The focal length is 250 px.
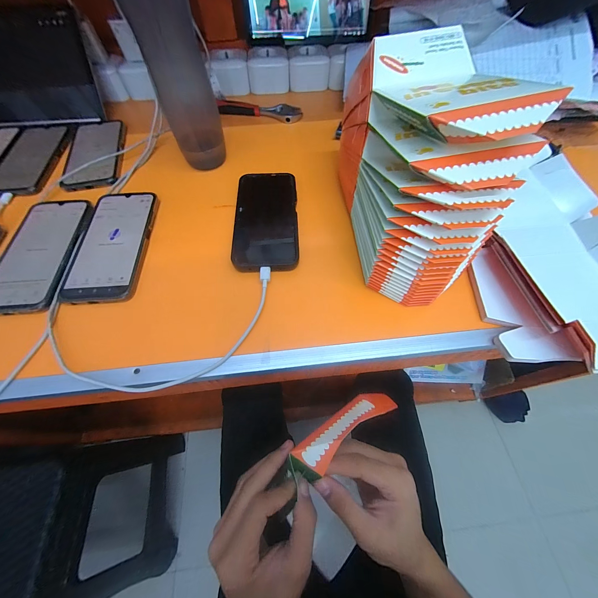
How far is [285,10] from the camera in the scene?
18.45 inches

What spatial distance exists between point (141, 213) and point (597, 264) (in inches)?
22.11

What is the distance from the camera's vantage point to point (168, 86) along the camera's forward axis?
11.98 inches

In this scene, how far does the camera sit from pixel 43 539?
0.448 meters

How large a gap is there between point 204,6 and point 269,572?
787 mm

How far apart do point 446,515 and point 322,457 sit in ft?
3.751

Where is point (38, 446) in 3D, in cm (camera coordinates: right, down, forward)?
(-71.9, 40.7, 69.5)

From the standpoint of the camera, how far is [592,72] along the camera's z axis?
0.370 m

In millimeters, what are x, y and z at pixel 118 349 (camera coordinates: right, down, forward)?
(-216, 60, 301)

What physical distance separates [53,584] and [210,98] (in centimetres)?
83.7

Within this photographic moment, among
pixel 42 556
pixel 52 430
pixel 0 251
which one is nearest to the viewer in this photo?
pixel 0 251

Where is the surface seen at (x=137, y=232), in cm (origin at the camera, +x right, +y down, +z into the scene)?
(-20.7, -8.5, 32.2)

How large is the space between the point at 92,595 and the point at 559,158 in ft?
3.885

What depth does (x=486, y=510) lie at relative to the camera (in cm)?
92.0

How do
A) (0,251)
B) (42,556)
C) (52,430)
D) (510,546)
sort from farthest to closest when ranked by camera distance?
(510,546) > (52,430) > (42,556) > (0,251)

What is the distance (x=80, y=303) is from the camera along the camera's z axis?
0.277m

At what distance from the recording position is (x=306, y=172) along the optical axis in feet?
1.253

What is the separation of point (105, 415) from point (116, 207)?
0.788m

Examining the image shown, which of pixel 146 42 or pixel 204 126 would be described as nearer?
pixel 146 42

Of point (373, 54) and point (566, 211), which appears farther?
point (566, 211)

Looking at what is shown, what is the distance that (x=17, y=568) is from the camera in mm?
434

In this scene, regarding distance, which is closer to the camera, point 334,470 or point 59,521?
point 334,470

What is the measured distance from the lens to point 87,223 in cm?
33.3
